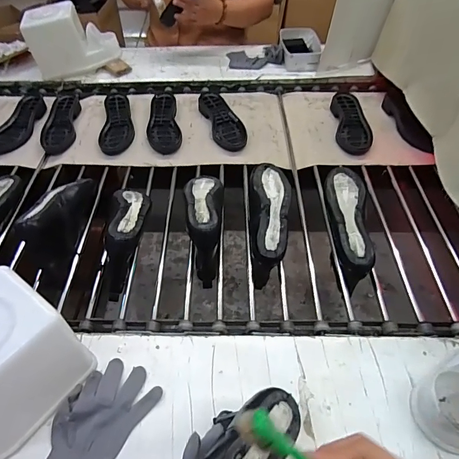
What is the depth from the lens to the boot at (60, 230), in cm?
74.4
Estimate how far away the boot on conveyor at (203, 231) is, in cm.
74.6
